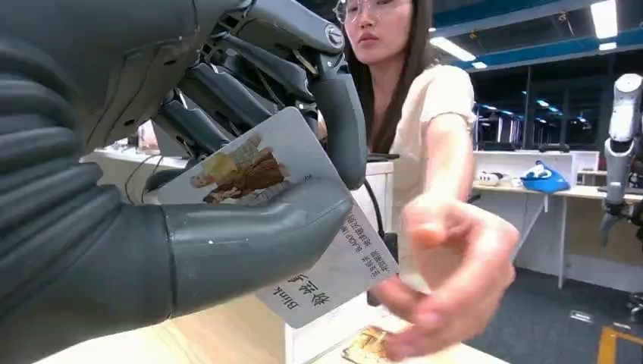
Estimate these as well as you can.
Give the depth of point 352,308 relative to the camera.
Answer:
About 0.495 m.
